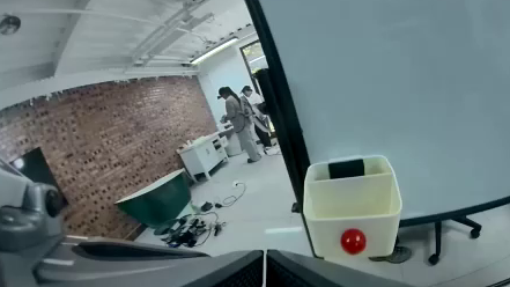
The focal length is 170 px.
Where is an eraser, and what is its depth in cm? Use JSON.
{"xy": [345, 168], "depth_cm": 24.6}
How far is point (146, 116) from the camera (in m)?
2.486
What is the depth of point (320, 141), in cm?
26.0
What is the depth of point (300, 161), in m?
0.276
